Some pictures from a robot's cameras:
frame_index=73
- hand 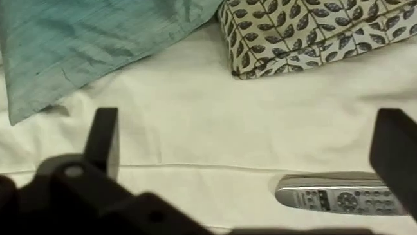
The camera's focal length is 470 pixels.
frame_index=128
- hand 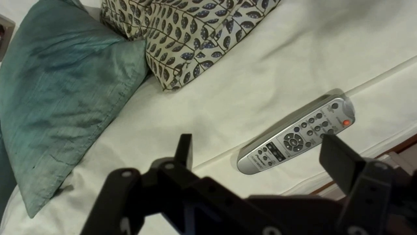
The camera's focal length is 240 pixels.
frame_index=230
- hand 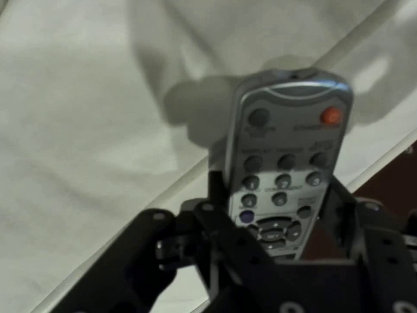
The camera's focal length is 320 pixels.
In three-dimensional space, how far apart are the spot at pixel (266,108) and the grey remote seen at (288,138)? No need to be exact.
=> 18 mm.
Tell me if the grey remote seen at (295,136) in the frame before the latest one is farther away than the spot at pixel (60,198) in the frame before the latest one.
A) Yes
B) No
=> B) No
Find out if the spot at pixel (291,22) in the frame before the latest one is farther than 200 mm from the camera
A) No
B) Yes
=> B) Yes
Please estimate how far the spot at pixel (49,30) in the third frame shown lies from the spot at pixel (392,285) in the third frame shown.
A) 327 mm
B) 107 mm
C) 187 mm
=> C) 187 mm
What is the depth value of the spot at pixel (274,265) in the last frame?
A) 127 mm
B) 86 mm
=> B) 86 mm
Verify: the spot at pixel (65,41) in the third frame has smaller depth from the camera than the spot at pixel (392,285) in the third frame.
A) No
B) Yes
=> A) No
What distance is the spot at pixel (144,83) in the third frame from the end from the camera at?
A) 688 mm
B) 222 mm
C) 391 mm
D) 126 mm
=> A) 688 mm
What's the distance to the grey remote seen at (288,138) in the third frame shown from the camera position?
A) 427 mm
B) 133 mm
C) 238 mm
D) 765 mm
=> B) 133 mm
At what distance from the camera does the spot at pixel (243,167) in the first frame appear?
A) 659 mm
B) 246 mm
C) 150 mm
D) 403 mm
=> A) 659 mm
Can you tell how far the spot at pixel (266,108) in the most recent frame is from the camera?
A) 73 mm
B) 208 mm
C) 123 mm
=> C) 123 mm
